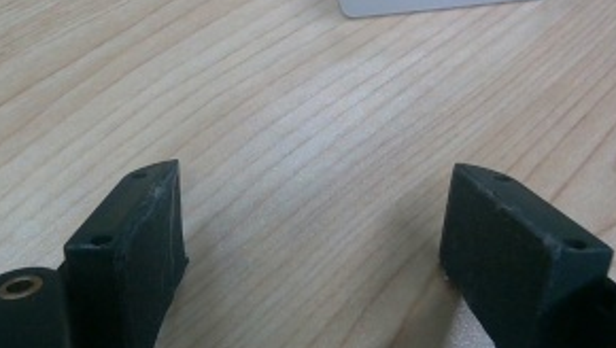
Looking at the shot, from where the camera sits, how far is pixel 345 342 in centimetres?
10.0

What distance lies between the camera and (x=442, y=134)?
5.02 inches

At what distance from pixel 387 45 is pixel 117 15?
8.5 centimetres

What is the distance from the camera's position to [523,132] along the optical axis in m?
0.13

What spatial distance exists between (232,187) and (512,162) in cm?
7.3

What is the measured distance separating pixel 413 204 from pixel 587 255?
0.05 meters

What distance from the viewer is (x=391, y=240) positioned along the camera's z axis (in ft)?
0.37

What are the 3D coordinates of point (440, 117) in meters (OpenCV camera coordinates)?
(0.036, -0.015, 0.130)

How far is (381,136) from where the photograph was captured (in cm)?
12.6

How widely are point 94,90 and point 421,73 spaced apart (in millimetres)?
95

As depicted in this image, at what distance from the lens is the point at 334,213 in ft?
0.38

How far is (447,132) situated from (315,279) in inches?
2.16

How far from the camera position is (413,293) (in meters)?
0.11

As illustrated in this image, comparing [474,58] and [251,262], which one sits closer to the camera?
[251,262]

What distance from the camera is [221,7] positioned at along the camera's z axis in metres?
0.15

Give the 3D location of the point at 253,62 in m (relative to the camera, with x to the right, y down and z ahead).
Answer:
(-0.016, -0.033, 0.136)

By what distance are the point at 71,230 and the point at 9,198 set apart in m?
0.02

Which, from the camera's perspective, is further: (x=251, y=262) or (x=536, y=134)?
(x=536, y=134)

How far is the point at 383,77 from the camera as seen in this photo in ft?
0.45

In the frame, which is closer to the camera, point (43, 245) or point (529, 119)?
point (43, 245)

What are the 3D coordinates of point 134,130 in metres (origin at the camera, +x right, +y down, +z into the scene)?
(-0.047, -0.012, 0.122)
